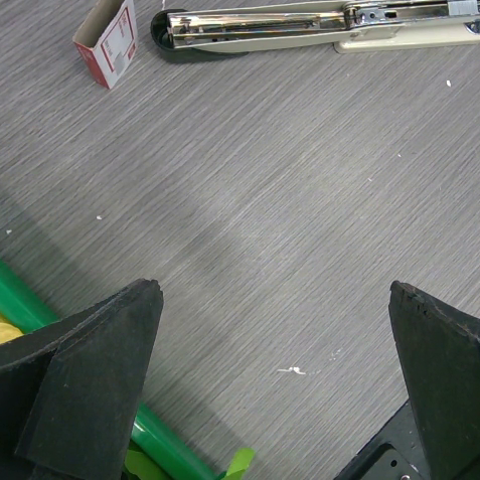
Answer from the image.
How far is the beige stapler from me, looking through this camera? (in cm)
=> 28.7 cm
Give me the side offset to the red label, measured from the fingertips. (in cm)
=> 9.1 cm left
Find the left/right offset of the beige stapler relative to the tips of the gripper. (in cm)
=> 3.4 cm right
Project the fingertip-to-red label vector onto the approach axis: how long is it? (in cm)
=> 14.2 cm
